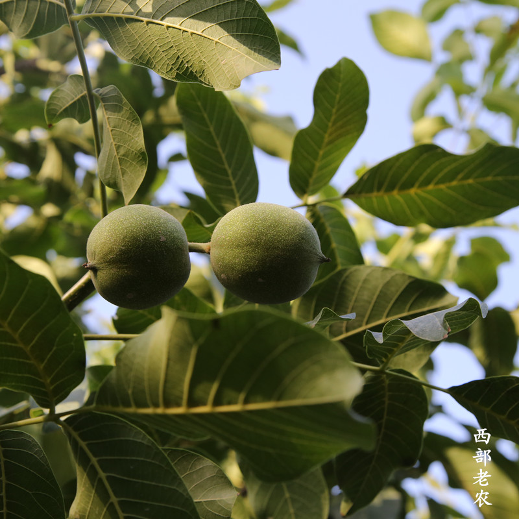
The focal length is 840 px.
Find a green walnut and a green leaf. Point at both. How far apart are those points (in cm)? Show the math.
Green walnut: at (266, 252), depth ≈ 36.8 cm
Green leaf: at (243, 387), depth ≈ 29.0 cm
Offset across the image ≈ 4.8 cm
Depth offset = 36.8 − 29.0 = 7.8 cm
Straight-line distance = √(offset across the image² + depth offset²) = √(4.8² + 7.8²) = 9.2 cm
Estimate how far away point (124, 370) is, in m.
0.31
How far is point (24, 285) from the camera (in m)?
0.32
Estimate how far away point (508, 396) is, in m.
0.38
